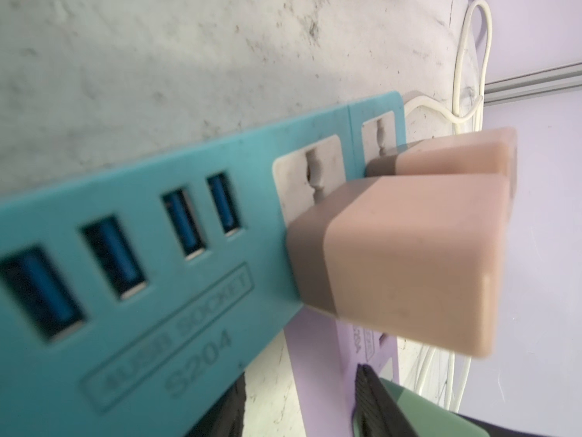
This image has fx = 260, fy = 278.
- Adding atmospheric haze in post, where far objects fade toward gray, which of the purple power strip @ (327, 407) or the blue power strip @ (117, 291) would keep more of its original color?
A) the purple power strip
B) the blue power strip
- B
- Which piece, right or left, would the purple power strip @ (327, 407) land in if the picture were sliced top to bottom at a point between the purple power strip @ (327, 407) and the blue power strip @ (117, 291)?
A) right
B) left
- A
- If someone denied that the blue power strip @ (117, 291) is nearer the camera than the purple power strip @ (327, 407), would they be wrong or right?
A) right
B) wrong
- B
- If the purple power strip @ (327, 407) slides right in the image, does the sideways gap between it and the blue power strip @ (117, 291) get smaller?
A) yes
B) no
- B
